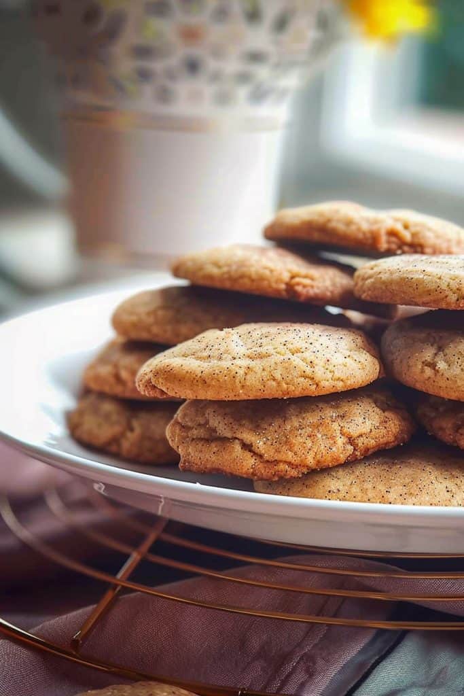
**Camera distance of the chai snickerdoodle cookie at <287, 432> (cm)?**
38.0 centimeters or so.

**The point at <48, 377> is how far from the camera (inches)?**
The point at <48, 377> sits about 19.0 inches away.

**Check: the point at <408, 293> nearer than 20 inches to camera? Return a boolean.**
True

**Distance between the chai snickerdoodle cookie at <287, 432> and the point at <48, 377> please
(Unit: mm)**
approx 135 millimeters

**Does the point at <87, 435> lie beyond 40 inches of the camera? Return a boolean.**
False

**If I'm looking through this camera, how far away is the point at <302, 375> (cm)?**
That's 37.3 centimeters.

